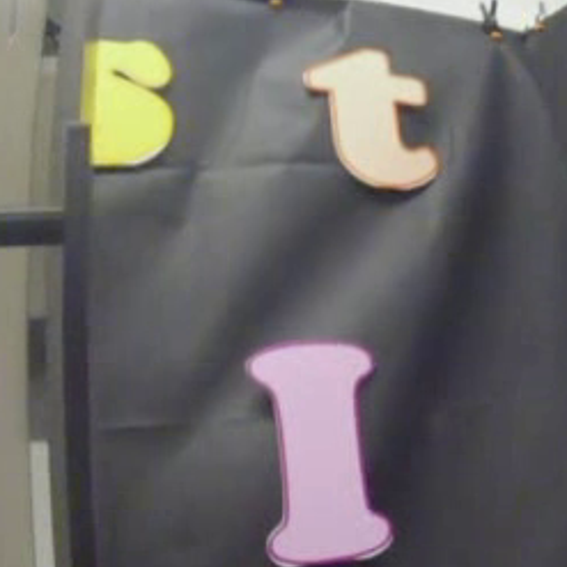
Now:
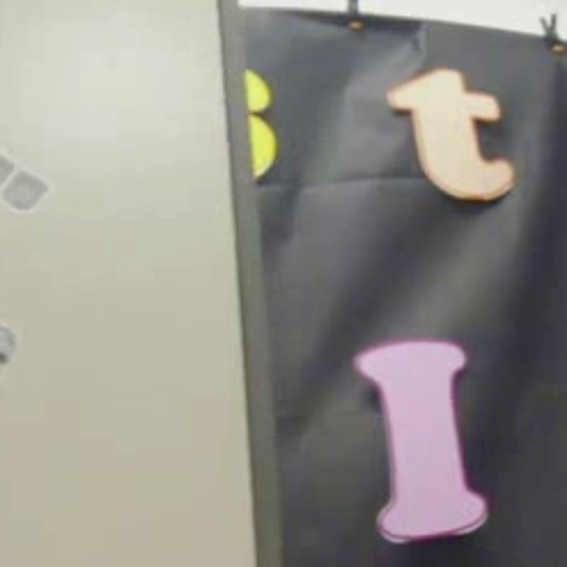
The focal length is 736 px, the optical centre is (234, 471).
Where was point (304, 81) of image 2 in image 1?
[211, 58]
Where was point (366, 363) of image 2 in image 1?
[259, 367]
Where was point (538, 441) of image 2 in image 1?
[451, 457]
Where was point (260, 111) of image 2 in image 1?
[158, 87]
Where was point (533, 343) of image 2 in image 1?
[450, 348]
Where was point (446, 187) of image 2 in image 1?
[361, 175]
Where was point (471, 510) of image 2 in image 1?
[374, 532]
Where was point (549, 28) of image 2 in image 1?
[488, 14]
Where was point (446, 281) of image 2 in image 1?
[355, 278]
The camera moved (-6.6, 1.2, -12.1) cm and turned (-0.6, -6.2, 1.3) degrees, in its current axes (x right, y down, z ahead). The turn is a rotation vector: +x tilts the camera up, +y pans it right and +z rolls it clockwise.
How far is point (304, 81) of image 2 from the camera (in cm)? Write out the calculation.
In image 1: (211, 58)
Lens distortion: too large to triangulate
Depth: about 111.3 cm
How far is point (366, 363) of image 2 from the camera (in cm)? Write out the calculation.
In image 1: (259, 367)
Lens distortion: too large to triangulate
Depth: about 108.1 cm
